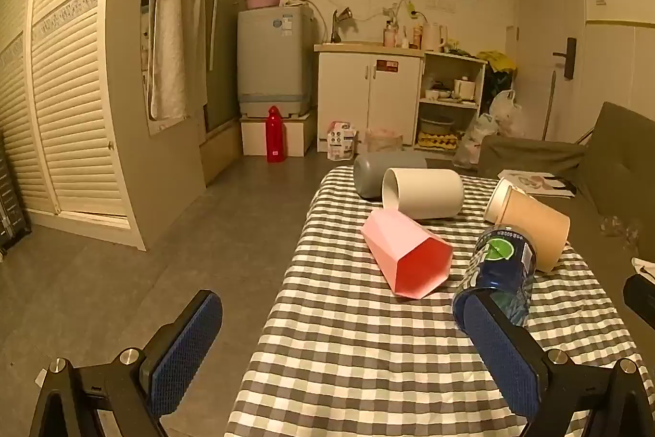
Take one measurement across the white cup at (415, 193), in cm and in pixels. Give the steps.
Real size ≈ 11.4 cm
Endpoints: (382, 193), (464, 195)
Size in the image = √((464 − 382)² + (195 − 193)²) = 82 px
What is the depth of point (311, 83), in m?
2.008
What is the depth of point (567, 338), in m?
0.204
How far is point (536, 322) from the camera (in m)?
0.229
